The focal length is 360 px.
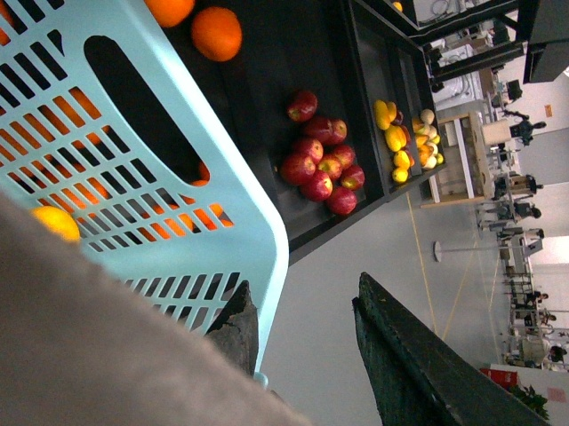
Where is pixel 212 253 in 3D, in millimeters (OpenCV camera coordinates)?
(-53, 26, 263)

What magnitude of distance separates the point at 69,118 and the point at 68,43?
2.43 inches

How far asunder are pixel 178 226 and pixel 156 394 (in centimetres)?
20.3

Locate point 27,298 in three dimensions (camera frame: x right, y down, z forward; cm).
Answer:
(-8.1, 2.6, 11.1)

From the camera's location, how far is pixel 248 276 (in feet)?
0.766

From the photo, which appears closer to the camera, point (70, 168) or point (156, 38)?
point (156, 38)

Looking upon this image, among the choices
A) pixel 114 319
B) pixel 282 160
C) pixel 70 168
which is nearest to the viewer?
pixel 114 319

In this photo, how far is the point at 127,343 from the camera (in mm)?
92

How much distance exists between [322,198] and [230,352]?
771 mm

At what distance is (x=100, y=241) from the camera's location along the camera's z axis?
0.955 ft

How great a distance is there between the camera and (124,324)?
10.3 centimetres

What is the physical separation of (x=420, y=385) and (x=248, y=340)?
0.142 ft

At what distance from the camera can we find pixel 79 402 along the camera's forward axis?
7.4 cm

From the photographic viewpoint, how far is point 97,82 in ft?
0.683

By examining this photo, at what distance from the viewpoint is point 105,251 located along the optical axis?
29.8cm

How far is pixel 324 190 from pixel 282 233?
601 mm

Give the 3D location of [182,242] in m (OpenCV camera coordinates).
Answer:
(-0.077, 0.019, 0.271)

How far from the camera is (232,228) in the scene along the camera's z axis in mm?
247

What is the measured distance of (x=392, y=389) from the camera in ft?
0.245

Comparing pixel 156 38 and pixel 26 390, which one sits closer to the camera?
pixel 26 390

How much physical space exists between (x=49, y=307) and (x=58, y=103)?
0.179 meters

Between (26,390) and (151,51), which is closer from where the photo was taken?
(26,390)

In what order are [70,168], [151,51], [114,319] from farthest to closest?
[70,168] > [151,51] > [114,319]
